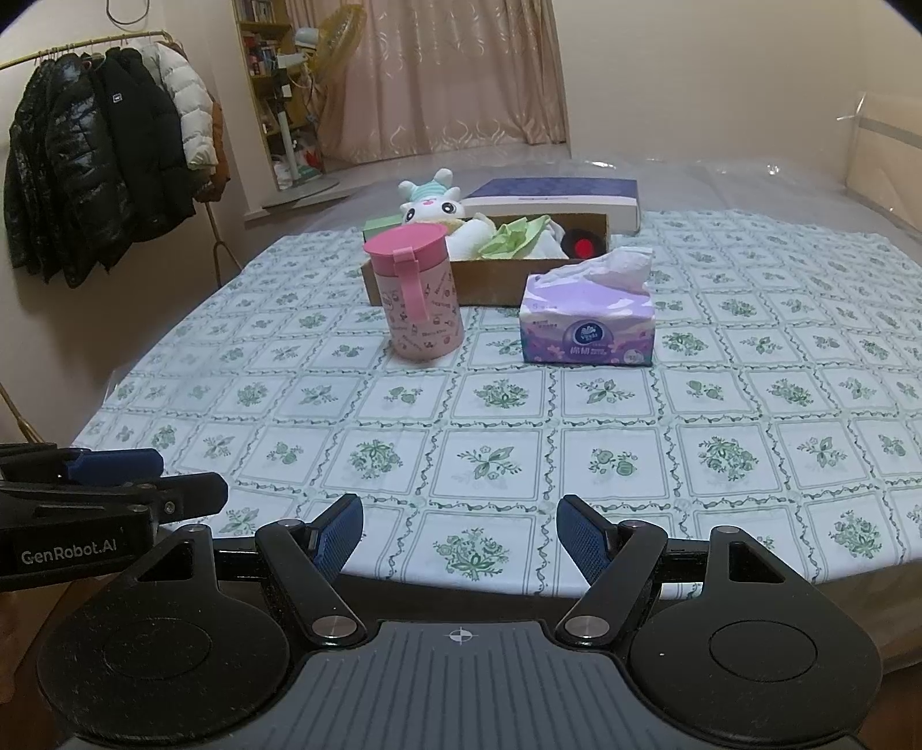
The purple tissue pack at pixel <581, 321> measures 8cm across.
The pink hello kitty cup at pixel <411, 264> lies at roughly 41cm from the camera.
